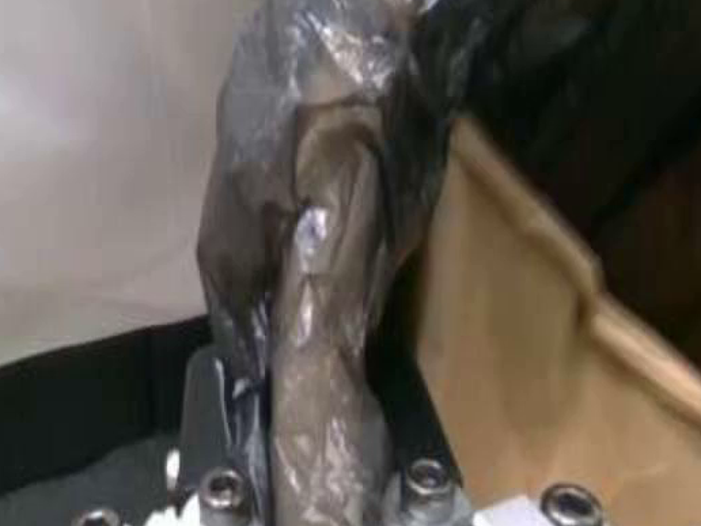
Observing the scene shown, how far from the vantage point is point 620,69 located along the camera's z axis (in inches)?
6.59

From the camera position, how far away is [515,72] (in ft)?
0.483

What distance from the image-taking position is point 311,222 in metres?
0.111

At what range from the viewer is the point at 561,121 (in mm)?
165

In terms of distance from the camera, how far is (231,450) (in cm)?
11.0

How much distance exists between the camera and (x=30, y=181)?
6.73 inches

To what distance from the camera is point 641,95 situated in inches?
6.98

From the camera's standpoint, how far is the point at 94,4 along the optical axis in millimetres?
156
